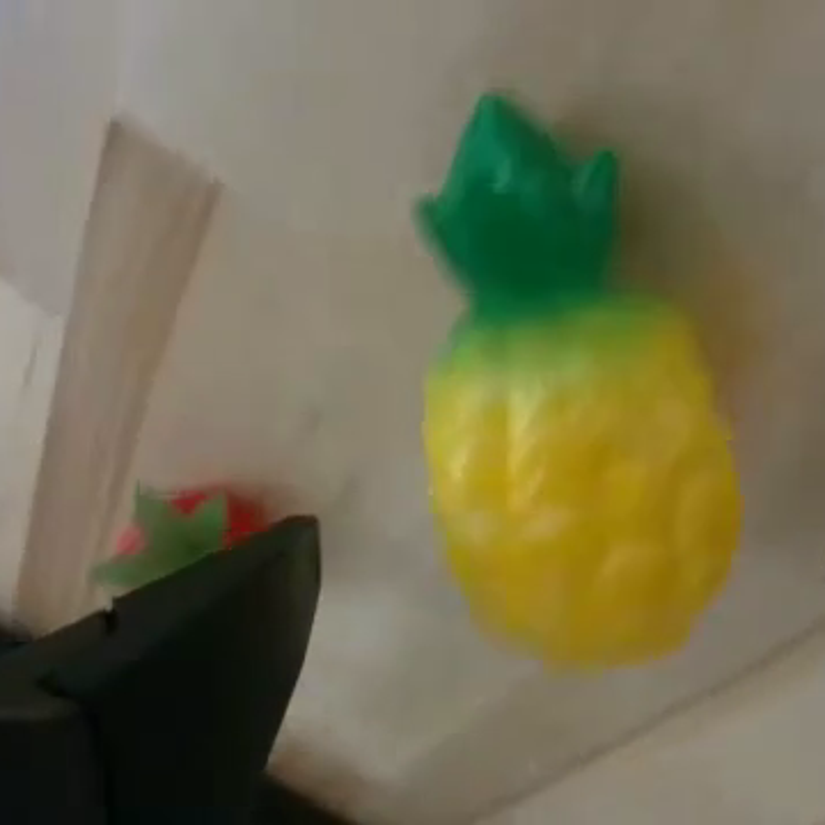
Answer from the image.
Can you estimate how wide the toy pineapple @ x=576, y=489 actually is? Answer: 1.7 inches
What's the span of the toy pineapple @ x=576, y=489 along its longest direction? Answer: 3.2 inches
What depth would a depth sensor at the camera report for the toy pineapple @ x=576, y=489? Answer: 4.0 inches
